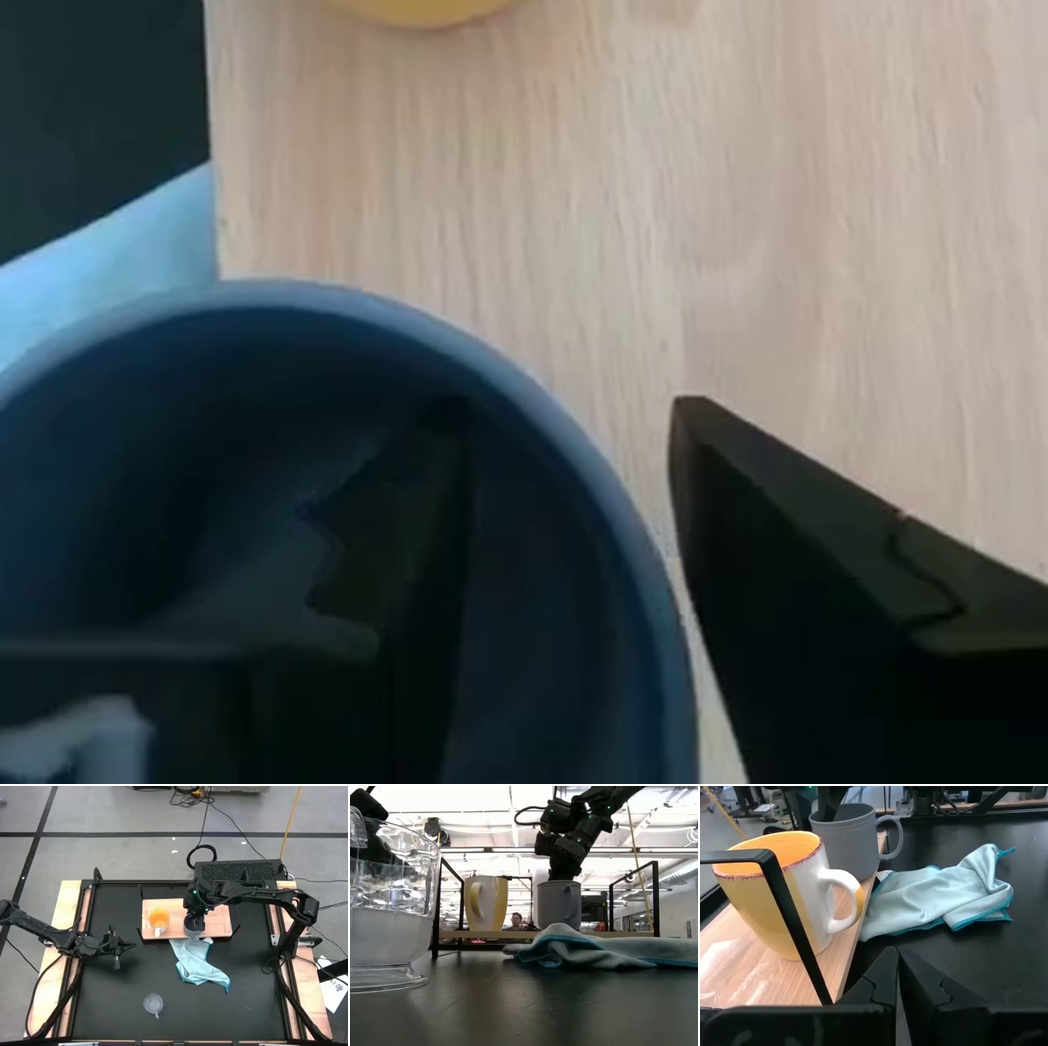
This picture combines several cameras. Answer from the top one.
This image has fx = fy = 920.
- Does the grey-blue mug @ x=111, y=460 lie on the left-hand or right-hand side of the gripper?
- left
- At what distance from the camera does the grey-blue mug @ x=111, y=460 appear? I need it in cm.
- 11.3 centimetres
